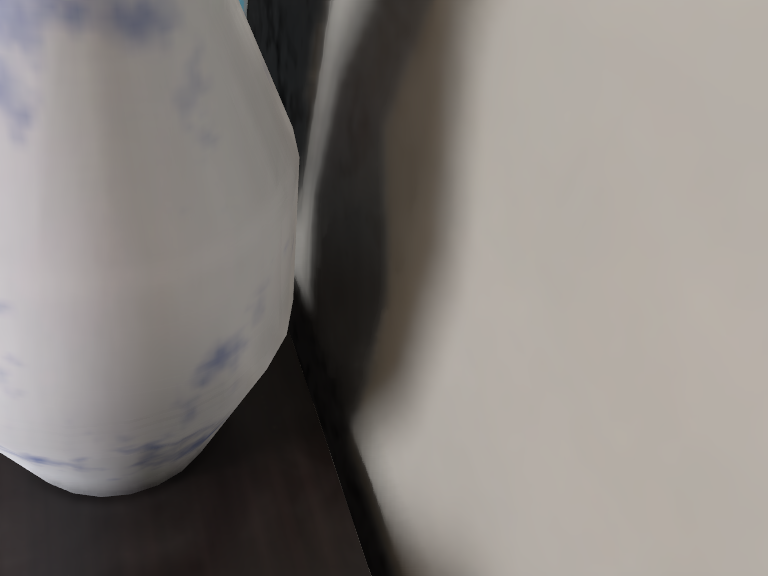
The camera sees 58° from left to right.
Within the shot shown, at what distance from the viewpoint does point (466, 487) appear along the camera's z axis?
316 mm

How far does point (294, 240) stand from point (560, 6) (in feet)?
0.545

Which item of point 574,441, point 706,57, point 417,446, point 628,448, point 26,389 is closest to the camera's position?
point 706,57

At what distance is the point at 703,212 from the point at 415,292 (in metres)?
0.180

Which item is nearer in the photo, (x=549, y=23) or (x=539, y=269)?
(x=549, y=23)

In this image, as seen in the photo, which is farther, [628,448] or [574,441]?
[574,441]

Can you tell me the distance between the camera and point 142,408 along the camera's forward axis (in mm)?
286

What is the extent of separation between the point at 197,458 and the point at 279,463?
49mm

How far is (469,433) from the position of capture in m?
0.307

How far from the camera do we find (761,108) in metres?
0.159

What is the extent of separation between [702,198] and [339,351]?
12.45 inches

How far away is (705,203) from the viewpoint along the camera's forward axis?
176mm

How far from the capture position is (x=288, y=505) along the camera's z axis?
0.410 metres

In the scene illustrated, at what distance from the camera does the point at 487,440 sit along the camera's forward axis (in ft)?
0.962

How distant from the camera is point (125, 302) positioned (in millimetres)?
245

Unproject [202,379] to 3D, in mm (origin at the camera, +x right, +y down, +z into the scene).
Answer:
(-77, 39, 296)

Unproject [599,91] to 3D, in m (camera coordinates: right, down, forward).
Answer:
(0.064, -0.059, 0.207)

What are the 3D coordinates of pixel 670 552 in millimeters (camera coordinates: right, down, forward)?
(83, 77, 201)

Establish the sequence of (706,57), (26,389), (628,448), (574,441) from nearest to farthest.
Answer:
(706,57) < (628,448) < (574,441) < (26,389)

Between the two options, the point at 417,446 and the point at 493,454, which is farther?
the point at 417,446

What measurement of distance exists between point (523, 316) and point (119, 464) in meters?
0.202

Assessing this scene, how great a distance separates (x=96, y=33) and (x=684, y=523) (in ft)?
0.733

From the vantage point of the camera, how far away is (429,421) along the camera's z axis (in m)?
0.345
